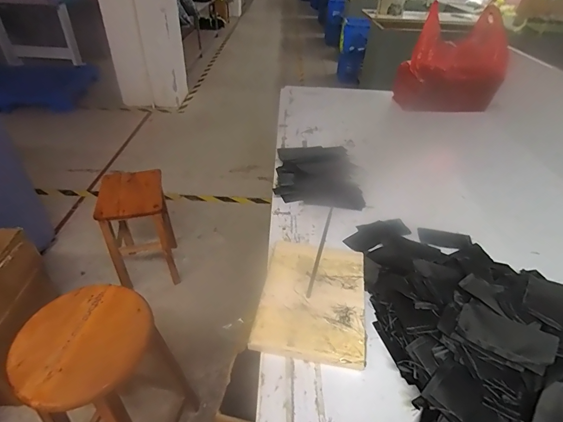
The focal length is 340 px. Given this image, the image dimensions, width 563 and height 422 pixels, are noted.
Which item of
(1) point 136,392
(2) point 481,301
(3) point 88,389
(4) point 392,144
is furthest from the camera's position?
(4) point 392,144

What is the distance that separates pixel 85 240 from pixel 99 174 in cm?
59.7

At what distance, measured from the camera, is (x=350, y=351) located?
542 millimetres

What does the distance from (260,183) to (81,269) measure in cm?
112.2

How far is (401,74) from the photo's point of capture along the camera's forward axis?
1.495 metres

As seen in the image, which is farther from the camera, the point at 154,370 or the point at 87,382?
the point at 154,370

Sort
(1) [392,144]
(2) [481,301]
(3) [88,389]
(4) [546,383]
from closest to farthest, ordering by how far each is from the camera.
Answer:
(4) [546,383]
(2) [481,301]
(3) [88,389]
(1) [392,144]

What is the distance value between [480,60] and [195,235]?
1601 mm

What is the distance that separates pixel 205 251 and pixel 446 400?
1534 mm

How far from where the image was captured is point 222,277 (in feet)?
5.566

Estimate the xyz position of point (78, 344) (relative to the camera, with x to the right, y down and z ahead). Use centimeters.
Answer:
(-43.8, 28.9, 73.4)

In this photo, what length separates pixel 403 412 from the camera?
1.618 feet

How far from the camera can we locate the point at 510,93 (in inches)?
54.02

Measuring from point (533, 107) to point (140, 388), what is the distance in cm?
177.5

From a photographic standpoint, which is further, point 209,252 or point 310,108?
point 209,252

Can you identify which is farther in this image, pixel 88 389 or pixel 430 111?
pixel 430 111

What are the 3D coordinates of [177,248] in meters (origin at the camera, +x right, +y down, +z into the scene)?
(-0.561, 0.204, 1.843)

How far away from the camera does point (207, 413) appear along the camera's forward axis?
3.834ft

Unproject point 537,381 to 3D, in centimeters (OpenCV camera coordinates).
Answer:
(33.7, 22.5, 45.1)

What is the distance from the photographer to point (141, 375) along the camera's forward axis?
48.25 inches

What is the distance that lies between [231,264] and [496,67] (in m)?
1.466

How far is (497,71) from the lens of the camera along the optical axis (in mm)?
1396

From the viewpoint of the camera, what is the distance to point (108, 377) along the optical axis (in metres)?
0.676
